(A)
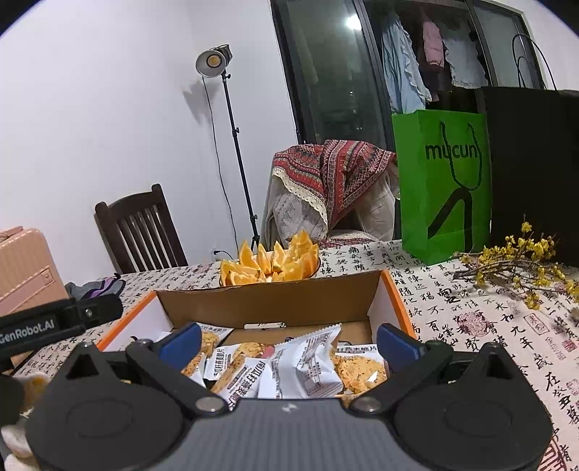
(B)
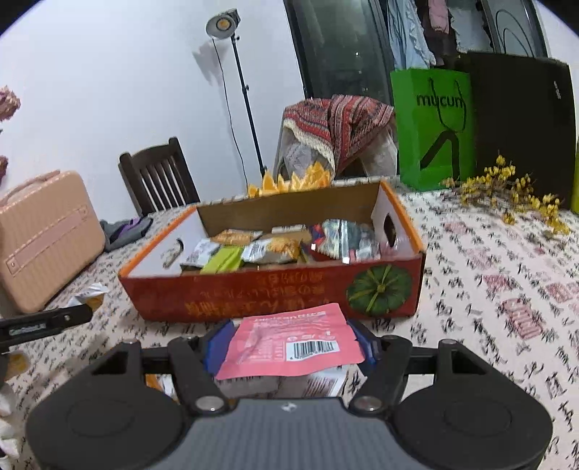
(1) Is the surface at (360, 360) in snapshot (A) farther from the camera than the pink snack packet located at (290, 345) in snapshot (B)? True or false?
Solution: True
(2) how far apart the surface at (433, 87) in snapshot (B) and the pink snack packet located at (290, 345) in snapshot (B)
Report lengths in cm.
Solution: 54.9cm
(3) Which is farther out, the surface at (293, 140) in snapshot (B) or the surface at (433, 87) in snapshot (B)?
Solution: The surface at (293, 140) in snapshot (B)
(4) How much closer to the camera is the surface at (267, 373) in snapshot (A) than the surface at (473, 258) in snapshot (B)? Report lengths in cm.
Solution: 9.5cm
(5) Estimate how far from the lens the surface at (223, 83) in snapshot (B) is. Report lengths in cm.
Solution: 148.6cm
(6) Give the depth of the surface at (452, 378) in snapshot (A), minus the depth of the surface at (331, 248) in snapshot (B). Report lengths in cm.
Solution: -19.3cm
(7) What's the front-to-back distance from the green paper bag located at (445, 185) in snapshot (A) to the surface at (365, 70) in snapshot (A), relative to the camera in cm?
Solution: 112.3cm
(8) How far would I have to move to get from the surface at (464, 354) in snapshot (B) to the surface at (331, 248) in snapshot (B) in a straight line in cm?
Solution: 20.0cm
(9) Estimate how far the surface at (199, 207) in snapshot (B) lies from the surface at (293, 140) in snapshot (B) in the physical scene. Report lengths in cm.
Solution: 81.0cm
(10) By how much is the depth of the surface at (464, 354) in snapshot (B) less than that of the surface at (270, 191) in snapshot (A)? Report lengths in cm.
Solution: 110.9cm
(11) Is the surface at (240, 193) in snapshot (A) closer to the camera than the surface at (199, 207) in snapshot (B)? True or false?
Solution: False
